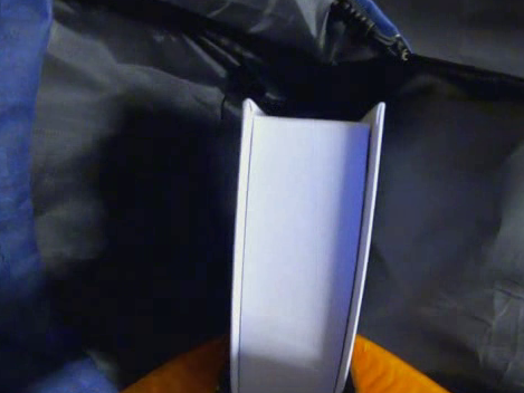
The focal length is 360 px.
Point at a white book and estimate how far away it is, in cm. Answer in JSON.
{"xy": [308, 157], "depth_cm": 9.5}
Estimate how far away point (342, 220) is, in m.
0.095
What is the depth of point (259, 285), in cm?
9.8
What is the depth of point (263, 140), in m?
0.095
